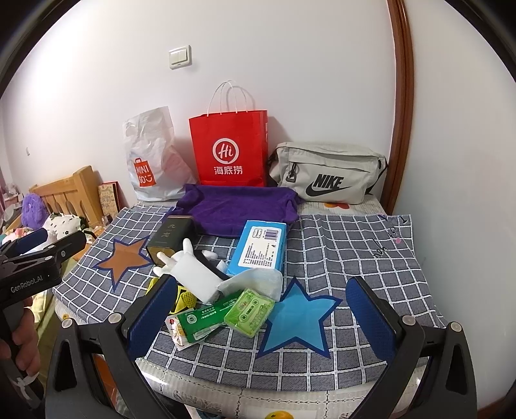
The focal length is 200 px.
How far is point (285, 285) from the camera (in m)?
0.362
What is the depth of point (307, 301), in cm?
32.6
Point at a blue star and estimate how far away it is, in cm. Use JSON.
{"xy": [296, 319], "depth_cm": 29.7}
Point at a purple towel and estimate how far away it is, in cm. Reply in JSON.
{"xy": [221, 211], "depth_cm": 57.5}
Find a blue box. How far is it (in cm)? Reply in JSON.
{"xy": [260, 248], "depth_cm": 37.0}
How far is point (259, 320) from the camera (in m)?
0.280
